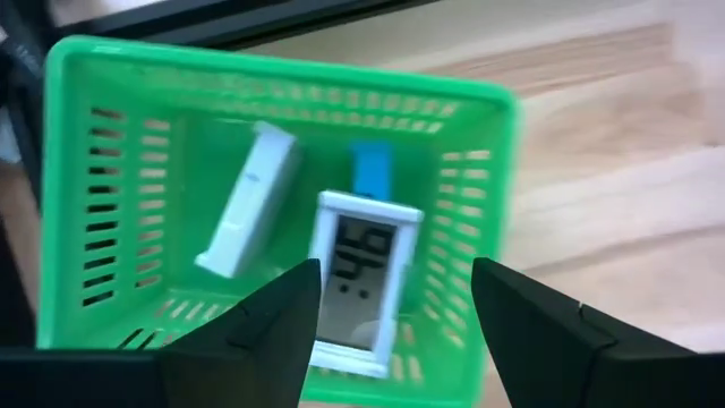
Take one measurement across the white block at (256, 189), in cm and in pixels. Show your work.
True size ≈ 6.1 cm
Edge pixels: (219, 274), (283, 130)
Size in pixels = sqrt((283 - 219)^2 + (274 - 130)^2) = 158 px
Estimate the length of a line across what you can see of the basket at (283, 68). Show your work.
True size ≈ 15.2 cm
Edge pixels: (41, 204), (498, 256)
Size in pixels = sqrt((498 - 41)^2 + (256 - 204)^2) = 460 px
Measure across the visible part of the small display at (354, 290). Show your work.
True size ≈ 6.2 cm
Edge pixels: (339, 370), (372, 200)
Size in pixels = sqrt((372 - 339)^2 + (370 - 200)^2) = 173 px
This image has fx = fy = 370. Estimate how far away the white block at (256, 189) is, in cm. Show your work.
Distance = focal length * true size / size in pixels = 370 * 6.1 / 158 = 14.3 cm
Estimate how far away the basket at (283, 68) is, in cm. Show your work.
Distance = focal length * true size / size in pixels = 370 * 15.2 / 460 = 12.2 cm
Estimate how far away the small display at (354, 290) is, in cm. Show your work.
Distance = focal length * true size / size in pixels = 370 * 6.2 / 173 = 13.3 cm
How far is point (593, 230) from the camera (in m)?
0.176
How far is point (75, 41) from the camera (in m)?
0.114
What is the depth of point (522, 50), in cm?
16.8
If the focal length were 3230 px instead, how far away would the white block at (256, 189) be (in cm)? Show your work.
Distance = focal length * true size / size in pixels = 3230 * 6.1 / 158 = 124.7 cm
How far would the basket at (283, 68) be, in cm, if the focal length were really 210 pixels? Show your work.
Distance = focal length * true size / size in pixels = 210 * 15.2 / 460 = 6.9 cm
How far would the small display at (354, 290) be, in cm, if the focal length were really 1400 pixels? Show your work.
Distance = focal length * true size / size in pixels = 1400 * 6.2 / 173 = 50.2 cm
